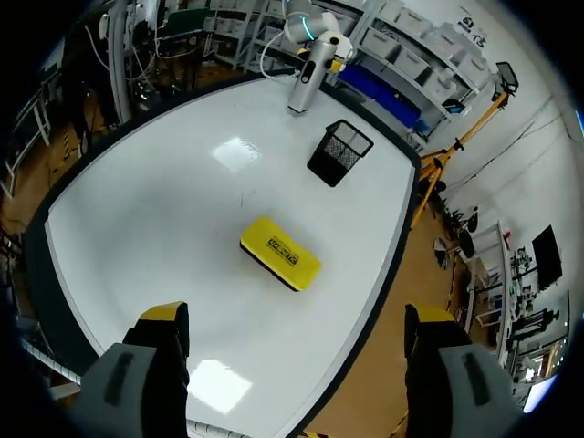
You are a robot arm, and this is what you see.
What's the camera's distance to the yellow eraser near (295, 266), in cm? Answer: 24.3 cm
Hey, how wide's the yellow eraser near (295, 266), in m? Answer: 0.050 m
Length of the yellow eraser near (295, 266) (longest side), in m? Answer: 0.108 m
